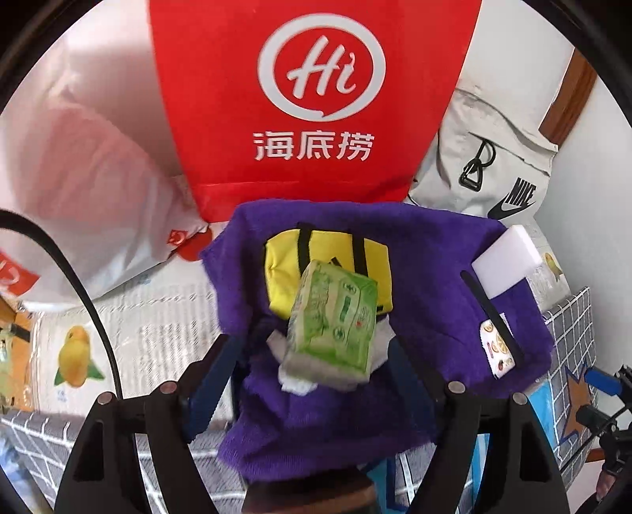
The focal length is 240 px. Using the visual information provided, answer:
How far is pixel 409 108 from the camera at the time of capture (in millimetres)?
148

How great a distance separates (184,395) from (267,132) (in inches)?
6.81

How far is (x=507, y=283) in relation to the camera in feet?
0.681

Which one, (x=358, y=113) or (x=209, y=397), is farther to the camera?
(x=358, y=113)

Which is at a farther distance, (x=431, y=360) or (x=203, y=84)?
(x=431, y=360)

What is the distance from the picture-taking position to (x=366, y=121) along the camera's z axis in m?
0.158

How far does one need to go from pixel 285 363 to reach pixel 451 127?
10.91 inches

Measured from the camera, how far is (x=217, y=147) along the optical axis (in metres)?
0.161

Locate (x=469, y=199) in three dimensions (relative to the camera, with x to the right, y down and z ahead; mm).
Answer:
(186, -89, 234)

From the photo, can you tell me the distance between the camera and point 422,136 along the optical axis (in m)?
0.175

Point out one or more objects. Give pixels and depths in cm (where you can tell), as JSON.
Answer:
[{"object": "yellow pouch", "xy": [283, 261], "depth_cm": 17.9}, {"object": "white plastic bag", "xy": [79, 159]}, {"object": "green tissue pack", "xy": [331, 319], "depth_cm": 14.2}, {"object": "purple towel", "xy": [435, 300], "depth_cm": 21.9}]

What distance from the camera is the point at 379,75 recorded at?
12.2cm

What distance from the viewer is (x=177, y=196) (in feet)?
0.704

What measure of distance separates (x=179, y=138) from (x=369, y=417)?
25.8 centimetres

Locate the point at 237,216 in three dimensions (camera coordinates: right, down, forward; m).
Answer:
(-0.064, -0.050, 0.199)

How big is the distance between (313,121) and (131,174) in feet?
0.486

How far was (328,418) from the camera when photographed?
0.156 metres

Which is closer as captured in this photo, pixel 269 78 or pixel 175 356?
pixel 269 78
